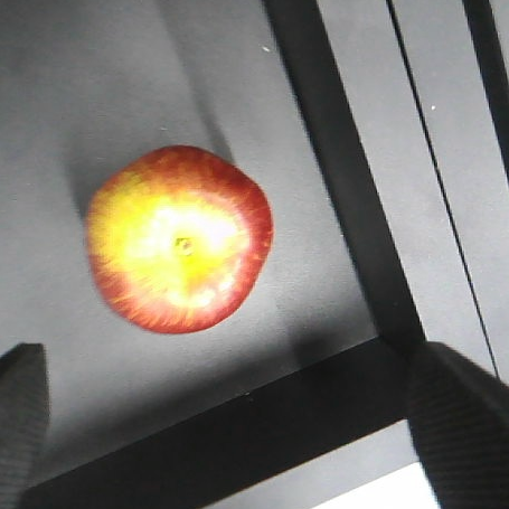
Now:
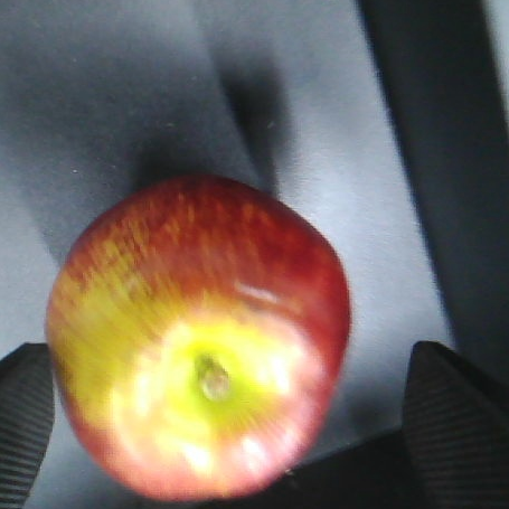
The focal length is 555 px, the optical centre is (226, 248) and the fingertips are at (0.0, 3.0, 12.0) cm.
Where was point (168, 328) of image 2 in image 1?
[160, 209]
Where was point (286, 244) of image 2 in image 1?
[228, 173]
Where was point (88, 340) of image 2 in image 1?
[114, 220]
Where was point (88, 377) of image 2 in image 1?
[113, 244]
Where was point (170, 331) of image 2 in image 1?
[161, 211]
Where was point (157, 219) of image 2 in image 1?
[154, 158]
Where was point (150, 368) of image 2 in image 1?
[149, 234]
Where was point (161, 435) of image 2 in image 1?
[154, 278]
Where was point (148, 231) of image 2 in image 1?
[149, 163]
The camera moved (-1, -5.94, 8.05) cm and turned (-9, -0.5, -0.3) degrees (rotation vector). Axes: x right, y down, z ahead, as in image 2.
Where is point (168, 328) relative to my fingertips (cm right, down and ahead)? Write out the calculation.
Match in image 1: (160, 209)
Lens distortion: small
With the camera's turn undone = (160, 209) rotated by (9, 0.5, 0.3) degrees = (164, 119)
Shift in y = 119 - 328 = -209 px
Pixels from centre = 119 - 248 = -129 px
Depth = (focal length · move down - pixels from centre · move ahead) / shift = (555 · (-5.94) - (-129) · 8.05) / (-209) = (-3296.7 - (-1038.45)) / (-209) = -2258.25 / (-209) = 10.8 cm
Right of the camera = (x - centre x) · depth / focal length = (168 - 226) · 10.8 / 555 = -1.1 cm
Down from the camera = (y - centre y) · depth / focal length = (328 - 248) · 10.8 / 555 = 1.6 cm
Offset = (right, down, depth) - fingertips = (-1.1, 1.6, 10.8) - (0.0, 3.0, 12.0) = (-1.1, -1.4, -1.2) cm
Between the fingers? maybe
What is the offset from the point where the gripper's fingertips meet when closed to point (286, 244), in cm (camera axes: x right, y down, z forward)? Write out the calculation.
Match in image 1: (228, 173)
Lens distortion: small
With the camera's turn undone = (228, 173) rotated by (9, 0.5, 0.3) degrees = (234, 82)
Shift in y = 82 - 244 = -162 px
Pixels from centre = 82 - 248 = -166 px
Depth = (focal length · move down - pixels from centre · move ahead) / shift = (555 · (-5.94) - (-166) · 8.05) / (-162) = (-3296.7 - (-1336.3)) / (-162) = -1960.4 / (-162) = 12.1 cm
Right of the camera = (x - centre x) · depth / focal length = (286 - 226) · 12.1 / 555 = 1.3 cm
Down from the camera = (y - centre y) · depth / focal length = (244 - 248) · 12.1 / 555 = -0.1 cm
Offset = (right, down, depth) - fingertips = (1.3, -0.1, 12.1) - (0.0, 3.0, 12.0) = (1.3, -3.1, 0.1) cm
Between the fingers? no
